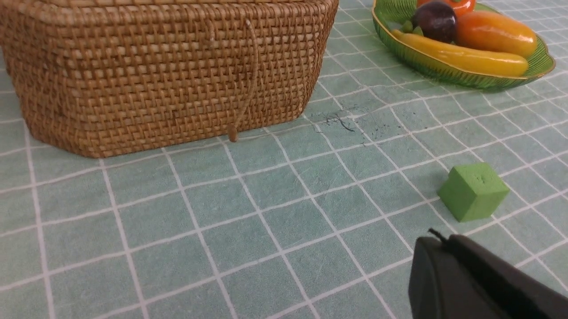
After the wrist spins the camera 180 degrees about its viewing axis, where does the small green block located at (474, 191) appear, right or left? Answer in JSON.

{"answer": "left"}

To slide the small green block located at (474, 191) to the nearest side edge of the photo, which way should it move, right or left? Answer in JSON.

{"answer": "right"}

